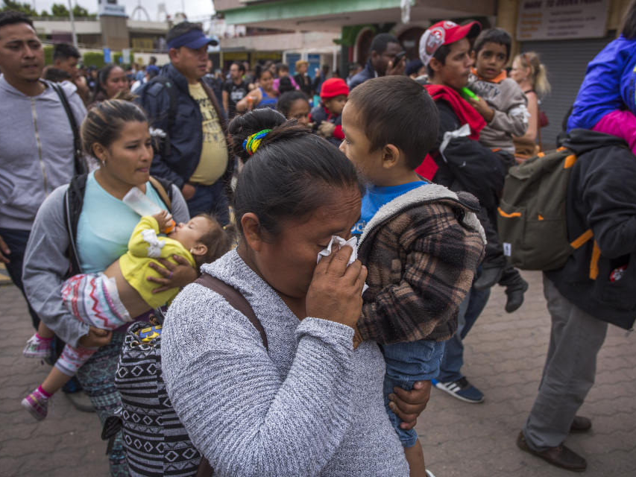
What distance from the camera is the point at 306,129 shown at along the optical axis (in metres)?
1.25

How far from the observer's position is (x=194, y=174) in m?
4.02

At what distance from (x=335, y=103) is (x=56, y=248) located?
3366mm

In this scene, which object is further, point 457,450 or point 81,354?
point 457,450

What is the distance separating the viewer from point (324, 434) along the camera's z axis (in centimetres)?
101

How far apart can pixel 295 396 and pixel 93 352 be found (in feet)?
5.68

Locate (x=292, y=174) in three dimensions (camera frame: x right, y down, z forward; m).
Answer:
(-0.06, -0.15, 1.10)

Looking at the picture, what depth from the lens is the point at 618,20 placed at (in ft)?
28.7

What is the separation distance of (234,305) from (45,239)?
155 cm

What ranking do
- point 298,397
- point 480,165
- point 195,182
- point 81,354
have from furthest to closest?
point 195,182 > point 480,165 > point 81,354 > point 298,397

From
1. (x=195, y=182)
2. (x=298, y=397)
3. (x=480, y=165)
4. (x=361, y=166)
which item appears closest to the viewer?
(x=298, y=397)

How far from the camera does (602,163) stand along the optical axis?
2292mm

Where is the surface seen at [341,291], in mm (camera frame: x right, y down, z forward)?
(53, 119, 1063)

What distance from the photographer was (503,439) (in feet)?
10.0

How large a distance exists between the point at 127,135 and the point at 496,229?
2380 millimetres

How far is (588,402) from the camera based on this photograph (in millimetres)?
3434

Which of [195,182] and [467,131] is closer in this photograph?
[467,131]

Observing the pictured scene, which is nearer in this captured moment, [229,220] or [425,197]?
[425,197]

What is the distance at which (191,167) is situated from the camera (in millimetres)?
3898

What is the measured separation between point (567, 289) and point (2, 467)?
10.9 feet

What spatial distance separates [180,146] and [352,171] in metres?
2.93

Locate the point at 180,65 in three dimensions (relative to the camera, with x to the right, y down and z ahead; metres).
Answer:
(-1.13, -1.42, 3.92)

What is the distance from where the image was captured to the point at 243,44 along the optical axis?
1381 inches
